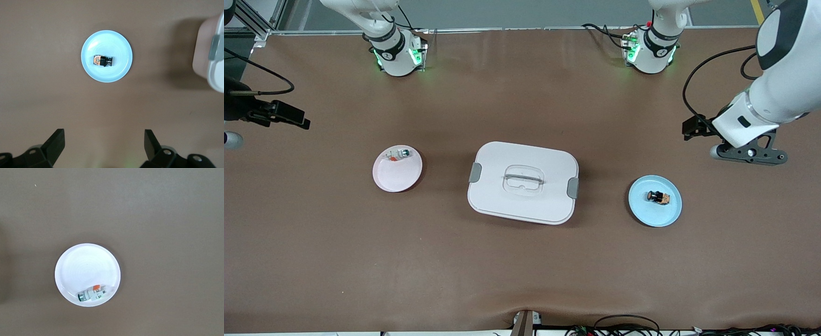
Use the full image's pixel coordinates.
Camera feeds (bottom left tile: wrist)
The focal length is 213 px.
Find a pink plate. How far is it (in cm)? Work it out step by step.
Location: (80, 266)
Edges: (64, 252), (110, 298)
Size in the image = √((110 - 64)² + (298 - 252)²) = 65 px
True size ≈ 18.4 cm
Distance from the camera = focal length · true size / size in the image = 213 · 18.4 / 65 = 60.3 cm
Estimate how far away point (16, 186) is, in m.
0.56
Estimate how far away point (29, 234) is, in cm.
59.0
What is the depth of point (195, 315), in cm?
63.3
